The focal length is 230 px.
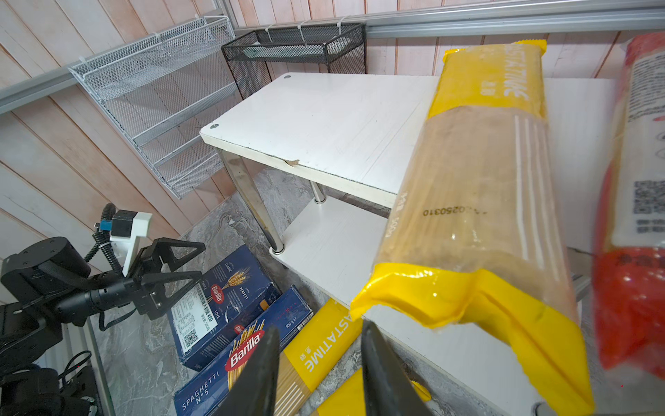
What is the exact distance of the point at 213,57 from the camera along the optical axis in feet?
2.186

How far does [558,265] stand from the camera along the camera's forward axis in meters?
0.091

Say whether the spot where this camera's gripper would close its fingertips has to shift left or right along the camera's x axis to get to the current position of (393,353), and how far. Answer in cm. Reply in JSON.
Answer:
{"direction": "right", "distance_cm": 2.5}

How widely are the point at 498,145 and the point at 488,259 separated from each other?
0.245 feet

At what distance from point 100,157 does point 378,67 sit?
0.678m

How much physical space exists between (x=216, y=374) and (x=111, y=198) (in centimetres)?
50.3

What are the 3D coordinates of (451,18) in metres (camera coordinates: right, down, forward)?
(0.196, -0.256, 0.342)

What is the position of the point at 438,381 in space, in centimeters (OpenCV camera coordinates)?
(19.0, 26.2, 36.9)

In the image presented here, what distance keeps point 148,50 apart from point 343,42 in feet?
1.315

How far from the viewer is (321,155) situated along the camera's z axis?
223 millimetres

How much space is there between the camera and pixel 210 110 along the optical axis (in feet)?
2.272

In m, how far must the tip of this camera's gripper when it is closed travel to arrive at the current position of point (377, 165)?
0.137

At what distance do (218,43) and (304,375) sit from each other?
73.6cm

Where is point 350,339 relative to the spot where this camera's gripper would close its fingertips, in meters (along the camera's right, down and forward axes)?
(0.055, 0.172, 0.317)

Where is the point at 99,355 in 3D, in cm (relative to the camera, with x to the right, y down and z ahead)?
(-49.6, 31.8, 52.5)

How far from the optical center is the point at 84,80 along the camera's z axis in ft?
1.411

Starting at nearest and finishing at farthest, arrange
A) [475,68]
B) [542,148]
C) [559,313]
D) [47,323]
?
[559,313] → [542,148] → [475,68] → [47,323]

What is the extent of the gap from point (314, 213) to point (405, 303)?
0.481m

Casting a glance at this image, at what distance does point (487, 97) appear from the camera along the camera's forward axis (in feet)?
0.551

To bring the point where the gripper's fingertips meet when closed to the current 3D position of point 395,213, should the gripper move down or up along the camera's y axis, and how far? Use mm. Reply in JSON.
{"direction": "up", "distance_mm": 47}

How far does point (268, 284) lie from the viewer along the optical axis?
472 millimetres

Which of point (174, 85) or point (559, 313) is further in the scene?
point (174, 85)

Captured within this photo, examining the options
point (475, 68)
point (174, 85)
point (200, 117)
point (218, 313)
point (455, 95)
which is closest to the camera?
point (455, 95)

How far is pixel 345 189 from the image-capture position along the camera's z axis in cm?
20.3

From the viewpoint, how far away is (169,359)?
0.486 meters

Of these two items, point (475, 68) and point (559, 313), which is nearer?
point (559, 313)

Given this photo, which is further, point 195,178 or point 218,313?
point 195,178
